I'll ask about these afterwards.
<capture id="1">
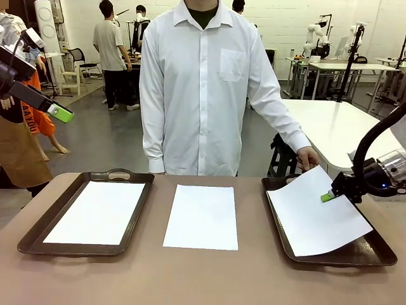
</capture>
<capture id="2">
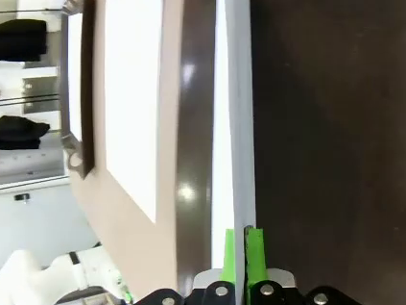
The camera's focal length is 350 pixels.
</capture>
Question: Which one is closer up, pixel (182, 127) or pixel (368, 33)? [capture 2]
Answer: Pixel (368, 33)

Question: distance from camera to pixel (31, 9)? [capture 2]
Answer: 141.5 inches

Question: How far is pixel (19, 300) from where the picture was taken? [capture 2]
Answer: 31.7 inches

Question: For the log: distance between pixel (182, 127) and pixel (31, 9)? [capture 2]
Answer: 167.2 inches

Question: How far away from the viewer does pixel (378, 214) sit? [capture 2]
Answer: 6.6 inches

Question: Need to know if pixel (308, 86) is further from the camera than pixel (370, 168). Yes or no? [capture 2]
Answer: Yes

